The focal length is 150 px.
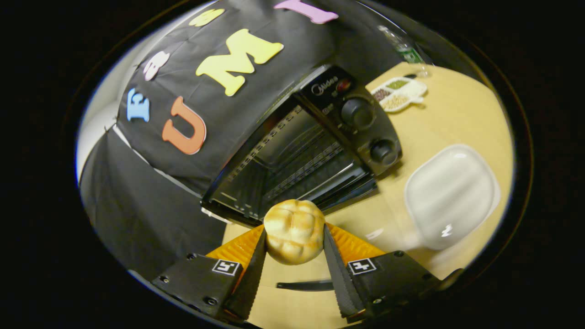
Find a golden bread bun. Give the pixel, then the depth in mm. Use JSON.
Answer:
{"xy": [292, 235], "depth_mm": 114}

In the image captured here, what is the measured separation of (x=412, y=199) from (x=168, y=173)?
1115mm

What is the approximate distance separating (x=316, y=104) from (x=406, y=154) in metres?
0.20

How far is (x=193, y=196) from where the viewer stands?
57.8 cm

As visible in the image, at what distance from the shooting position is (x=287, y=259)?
0.10 m

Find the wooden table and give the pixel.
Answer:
[456, 119]

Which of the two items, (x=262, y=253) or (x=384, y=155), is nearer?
(x=262, y=253)

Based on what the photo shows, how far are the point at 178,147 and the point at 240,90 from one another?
493mm

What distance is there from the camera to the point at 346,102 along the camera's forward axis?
132mm

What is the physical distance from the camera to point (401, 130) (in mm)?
232

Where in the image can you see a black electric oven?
(320,136)

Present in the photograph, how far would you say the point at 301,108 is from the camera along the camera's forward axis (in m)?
0.14

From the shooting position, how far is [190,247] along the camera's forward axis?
1.904ft

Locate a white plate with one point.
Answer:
(449, 194)

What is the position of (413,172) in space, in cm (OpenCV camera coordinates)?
(19.1, 1.0, 17.4)

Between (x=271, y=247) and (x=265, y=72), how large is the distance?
0.62 m

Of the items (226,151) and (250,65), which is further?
(226,151)

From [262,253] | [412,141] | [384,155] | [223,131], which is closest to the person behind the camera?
[262,253]

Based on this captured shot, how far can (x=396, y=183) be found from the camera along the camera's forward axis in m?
0.19

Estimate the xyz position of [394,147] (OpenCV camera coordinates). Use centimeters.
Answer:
(13.9, -3.0, 16.4)

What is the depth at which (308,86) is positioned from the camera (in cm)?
12.0
